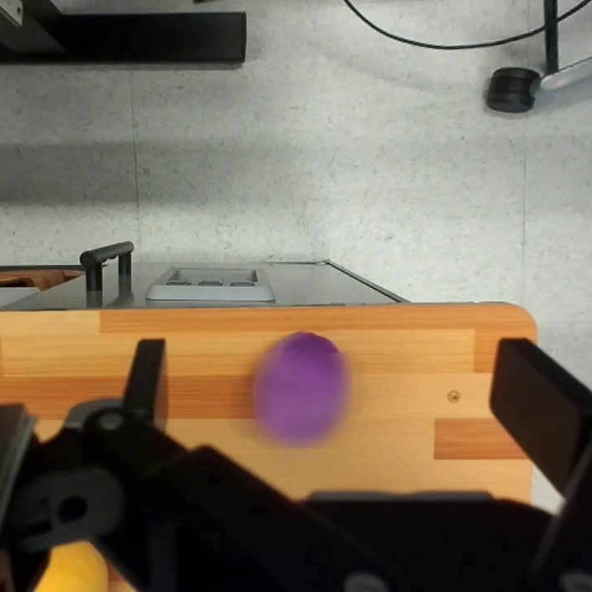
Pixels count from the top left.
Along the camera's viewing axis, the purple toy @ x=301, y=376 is 396 millimetres out.
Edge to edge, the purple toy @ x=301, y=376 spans 62 millimetres.
